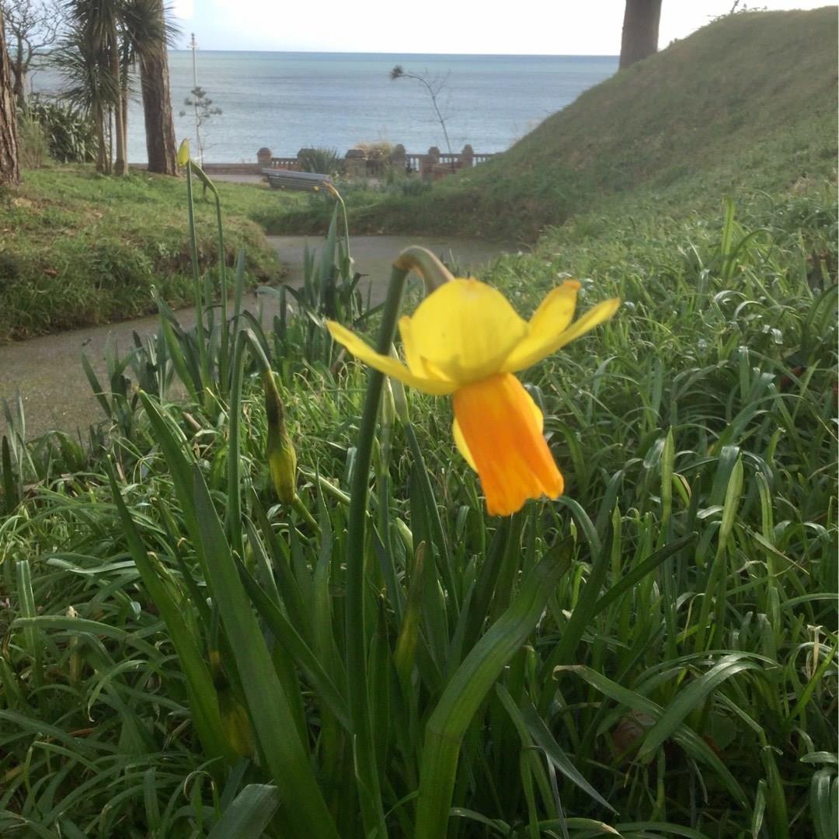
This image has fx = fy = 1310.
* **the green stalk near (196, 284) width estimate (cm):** 0.5
